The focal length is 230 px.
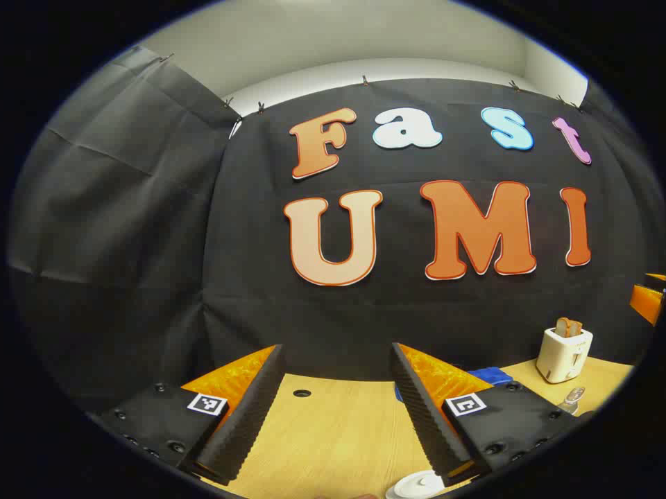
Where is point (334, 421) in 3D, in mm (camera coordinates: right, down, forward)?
(1, 477, 385)

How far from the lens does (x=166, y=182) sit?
0.552 meters

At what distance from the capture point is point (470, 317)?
1.735ft

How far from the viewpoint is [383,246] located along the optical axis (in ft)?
2.081

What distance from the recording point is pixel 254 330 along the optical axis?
0.688m

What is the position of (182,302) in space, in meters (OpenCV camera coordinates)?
(-0.496, 0.194, 0.587)

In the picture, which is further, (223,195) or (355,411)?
(223,195)

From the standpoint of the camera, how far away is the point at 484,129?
1.805 feet

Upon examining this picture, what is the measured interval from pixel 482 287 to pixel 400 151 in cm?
54.9

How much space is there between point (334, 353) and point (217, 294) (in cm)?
46.2

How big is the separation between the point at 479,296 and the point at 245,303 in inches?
29.11

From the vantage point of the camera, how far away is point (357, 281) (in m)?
0.646

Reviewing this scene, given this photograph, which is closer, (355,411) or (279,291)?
(355,411)

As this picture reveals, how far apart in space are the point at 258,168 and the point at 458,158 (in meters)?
0.714

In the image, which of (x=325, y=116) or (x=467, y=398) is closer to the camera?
(x=467, y=398)

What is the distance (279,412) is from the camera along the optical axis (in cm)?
42.0

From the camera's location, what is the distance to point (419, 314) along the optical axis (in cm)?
58.6

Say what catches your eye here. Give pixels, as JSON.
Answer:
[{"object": "teacup", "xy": [418, 485]}, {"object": "spoon", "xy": [571, 398]}, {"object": "white toaster", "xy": [564, 355]}, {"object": "wooden table", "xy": [336, 436]}]
